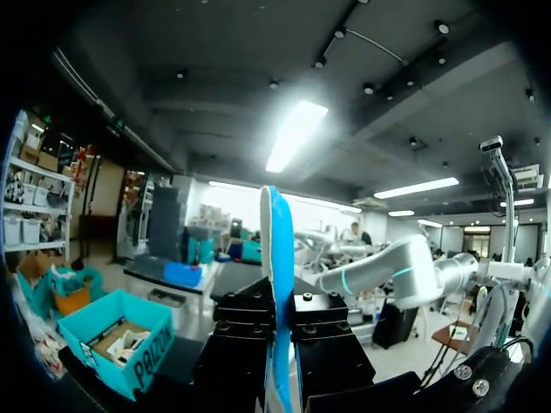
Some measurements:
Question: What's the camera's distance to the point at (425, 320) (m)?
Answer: 1.79

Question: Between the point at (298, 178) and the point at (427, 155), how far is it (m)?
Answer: 2.96

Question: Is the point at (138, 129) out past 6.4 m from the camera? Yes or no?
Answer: No

